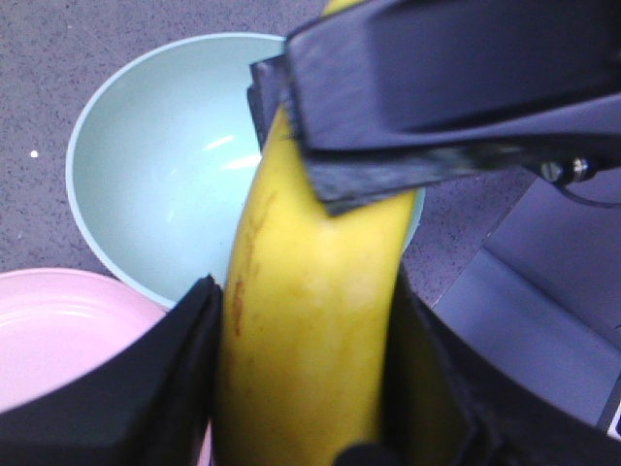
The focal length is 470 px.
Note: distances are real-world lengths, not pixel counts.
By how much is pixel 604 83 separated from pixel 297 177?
60 mm

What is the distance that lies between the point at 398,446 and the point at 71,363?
24.7cm

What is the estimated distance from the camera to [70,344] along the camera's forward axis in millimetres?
287

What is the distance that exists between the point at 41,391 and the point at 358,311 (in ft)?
0.83

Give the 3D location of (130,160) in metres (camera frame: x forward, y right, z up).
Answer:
(0.307, -0.116, 0.033)

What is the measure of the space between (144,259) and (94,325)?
53mm

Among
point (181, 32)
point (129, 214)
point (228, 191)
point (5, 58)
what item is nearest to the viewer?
point (129, 214)

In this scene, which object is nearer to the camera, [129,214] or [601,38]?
[601,38]

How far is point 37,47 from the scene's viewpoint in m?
0.42

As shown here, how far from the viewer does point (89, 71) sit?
0.41 metres

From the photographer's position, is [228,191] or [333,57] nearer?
[333,57]

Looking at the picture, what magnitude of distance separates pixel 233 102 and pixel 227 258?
0.377 ft

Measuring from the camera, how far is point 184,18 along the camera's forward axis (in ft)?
1.52

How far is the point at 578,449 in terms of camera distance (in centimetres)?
6.2

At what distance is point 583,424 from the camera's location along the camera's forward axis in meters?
0.07

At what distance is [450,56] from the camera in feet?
0.28

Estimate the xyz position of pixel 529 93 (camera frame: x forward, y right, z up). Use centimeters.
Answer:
(8.6, 3.9, 2.1)

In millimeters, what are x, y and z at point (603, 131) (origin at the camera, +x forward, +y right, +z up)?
(89, 54, 15)

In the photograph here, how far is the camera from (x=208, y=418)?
11.1cm

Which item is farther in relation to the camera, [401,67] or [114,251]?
[114,251]

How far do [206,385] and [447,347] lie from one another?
0.05 meters

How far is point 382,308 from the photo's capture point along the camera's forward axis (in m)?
0.10

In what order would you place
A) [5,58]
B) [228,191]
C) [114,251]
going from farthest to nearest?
[5,58]
[228,191]
[114,251]
